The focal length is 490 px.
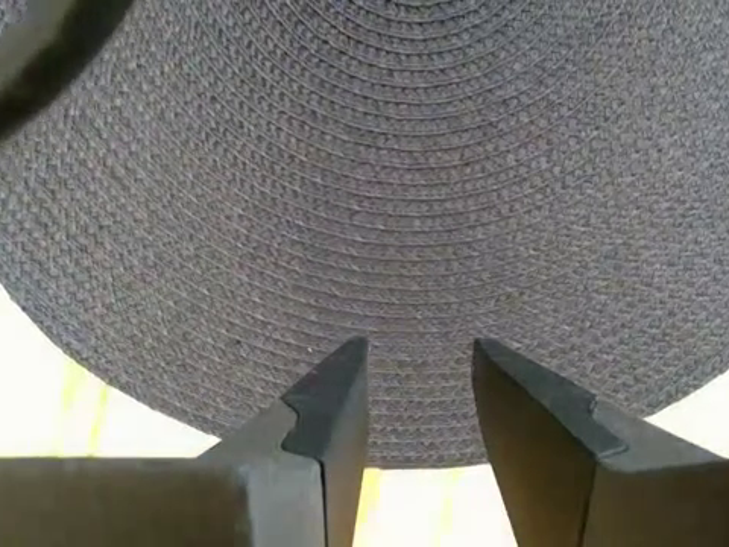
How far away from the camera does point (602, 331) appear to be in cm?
17.7

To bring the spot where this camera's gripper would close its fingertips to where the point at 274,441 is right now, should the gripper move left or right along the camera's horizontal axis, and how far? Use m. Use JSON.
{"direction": "left", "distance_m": 0.026}

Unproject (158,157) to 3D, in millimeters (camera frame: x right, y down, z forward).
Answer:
(-72, -41, 176)

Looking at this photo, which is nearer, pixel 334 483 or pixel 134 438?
pixel 334 483

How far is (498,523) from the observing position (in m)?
0.181

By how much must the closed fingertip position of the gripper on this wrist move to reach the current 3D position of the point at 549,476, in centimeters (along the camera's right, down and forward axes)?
(1.2, 0.9, -4.1)

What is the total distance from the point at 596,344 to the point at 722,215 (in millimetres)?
65

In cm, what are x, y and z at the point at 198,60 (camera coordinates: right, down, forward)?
(-5.7, -7.4, 17.2)

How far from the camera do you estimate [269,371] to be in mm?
181

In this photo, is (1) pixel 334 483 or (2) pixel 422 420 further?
(2) pixel 422 420

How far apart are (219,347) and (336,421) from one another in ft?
0.406

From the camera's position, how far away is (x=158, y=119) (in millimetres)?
174

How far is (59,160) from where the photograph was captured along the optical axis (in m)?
0.177

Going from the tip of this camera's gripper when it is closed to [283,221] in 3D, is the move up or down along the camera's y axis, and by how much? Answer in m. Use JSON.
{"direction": "up", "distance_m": 0.038}

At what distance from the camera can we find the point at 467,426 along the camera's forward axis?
0.181m

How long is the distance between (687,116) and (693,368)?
92mm

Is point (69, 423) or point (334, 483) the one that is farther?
point (69, 423)

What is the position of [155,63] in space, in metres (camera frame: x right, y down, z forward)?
(-0.072, -0.073, 0.173)

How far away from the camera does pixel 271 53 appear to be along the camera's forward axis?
172 mm

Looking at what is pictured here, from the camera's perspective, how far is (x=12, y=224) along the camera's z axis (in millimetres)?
179

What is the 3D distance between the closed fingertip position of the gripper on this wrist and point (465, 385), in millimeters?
77

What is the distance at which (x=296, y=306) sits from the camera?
0.179 meters

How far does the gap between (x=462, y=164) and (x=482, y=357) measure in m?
0.093

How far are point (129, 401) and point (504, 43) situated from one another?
0.187 metres

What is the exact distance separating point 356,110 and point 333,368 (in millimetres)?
113
